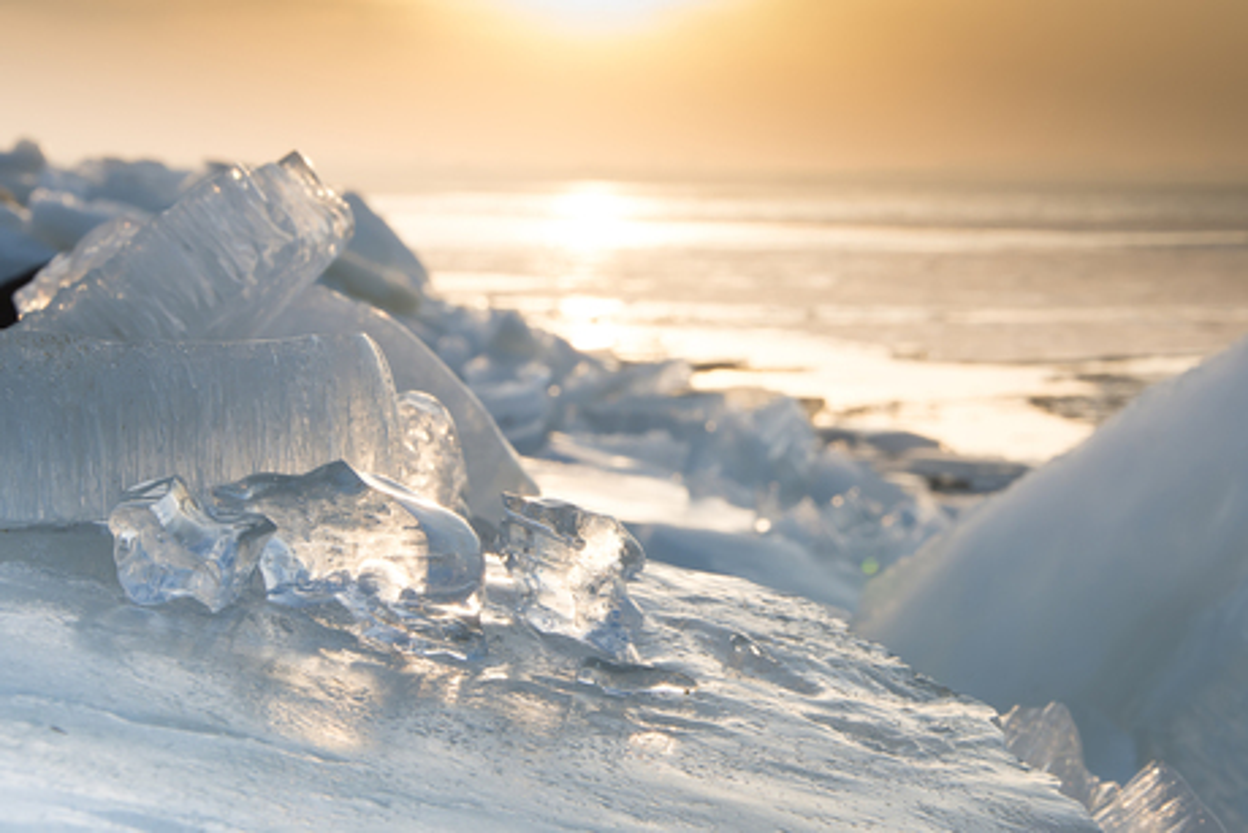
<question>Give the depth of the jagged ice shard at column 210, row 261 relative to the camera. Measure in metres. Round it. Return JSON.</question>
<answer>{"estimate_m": 1.8}</answer>
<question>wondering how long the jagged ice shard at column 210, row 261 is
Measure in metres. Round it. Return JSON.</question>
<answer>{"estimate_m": 0.4}</answer>
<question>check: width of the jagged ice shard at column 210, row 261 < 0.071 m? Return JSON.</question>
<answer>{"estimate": false}</answer>
